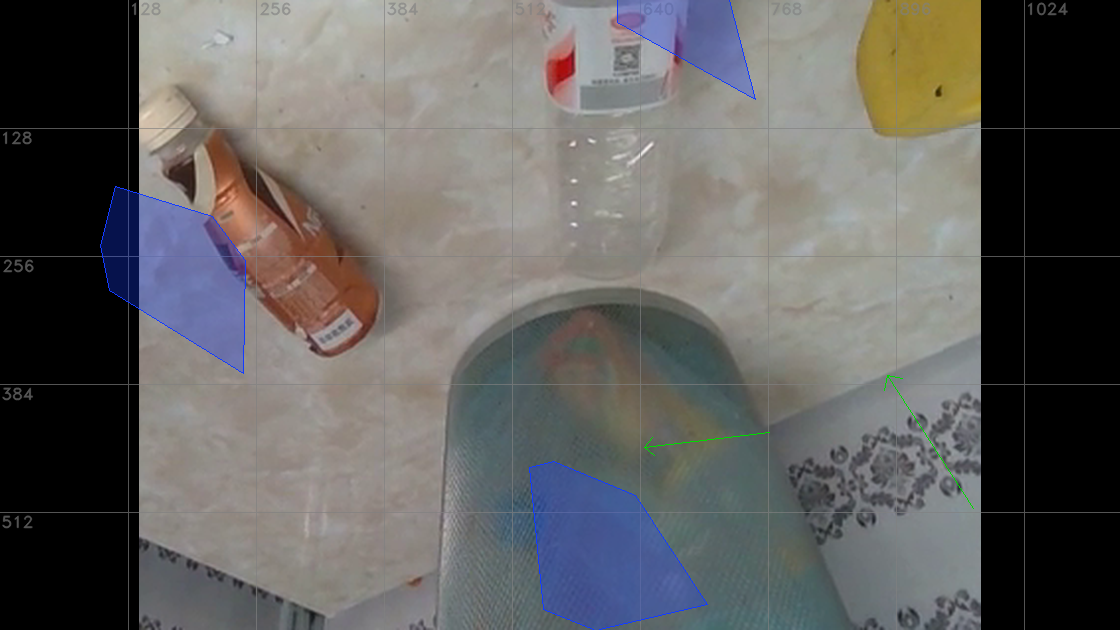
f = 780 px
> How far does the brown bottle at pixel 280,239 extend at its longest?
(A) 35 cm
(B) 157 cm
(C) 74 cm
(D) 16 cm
D
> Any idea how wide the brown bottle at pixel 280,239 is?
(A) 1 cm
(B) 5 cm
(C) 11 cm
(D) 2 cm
B
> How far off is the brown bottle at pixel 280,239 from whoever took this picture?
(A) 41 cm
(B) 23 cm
A
